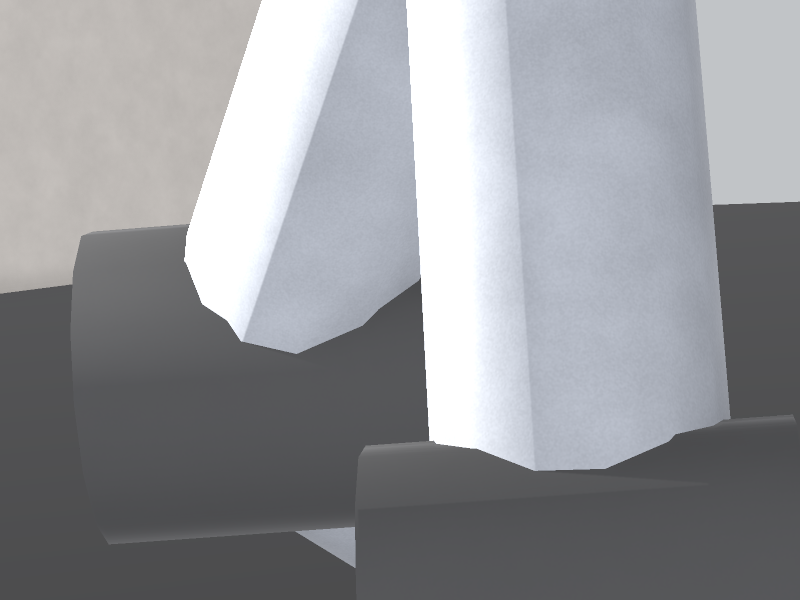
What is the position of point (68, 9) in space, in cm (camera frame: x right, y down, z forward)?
(-51.8, -45.4, 506.9)

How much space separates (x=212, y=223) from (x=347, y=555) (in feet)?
0.434

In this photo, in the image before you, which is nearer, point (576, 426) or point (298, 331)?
point (576, 426)

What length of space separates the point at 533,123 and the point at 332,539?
10.00 inches

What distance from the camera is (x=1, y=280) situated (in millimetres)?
4978

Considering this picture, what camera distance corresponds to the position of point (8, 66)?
16.368 feet

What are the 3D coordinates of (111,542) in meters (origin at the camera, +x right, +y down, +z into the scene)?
(-0.087, 0.073, 0.976)

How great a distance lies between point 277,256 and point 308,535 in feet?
0.385

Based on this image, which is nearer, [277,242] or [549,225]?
[549,225]

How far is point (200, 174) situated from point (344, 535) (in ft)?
14.035

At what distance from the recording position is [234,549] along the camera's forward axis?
199.4 cm

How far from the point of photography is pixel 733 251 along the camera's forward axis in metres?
4.544

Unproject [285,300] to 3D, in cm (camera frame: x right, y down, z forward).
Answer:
(-3.3, 0.0, 92.6)

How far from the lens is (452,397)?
0.775 metres

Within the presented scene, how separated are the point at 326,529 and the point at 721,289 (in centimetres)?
287.8

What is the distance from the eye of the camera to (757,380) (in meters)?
2.753

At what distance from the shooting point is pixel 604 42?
786 millimetres

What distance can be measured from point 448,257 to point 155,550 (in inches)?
49.43

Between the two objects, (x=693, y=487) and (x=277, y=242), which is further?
(x=277, y=242)

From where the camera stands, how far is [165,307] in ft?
3.089

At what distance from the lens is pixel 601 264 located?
30.18 inches
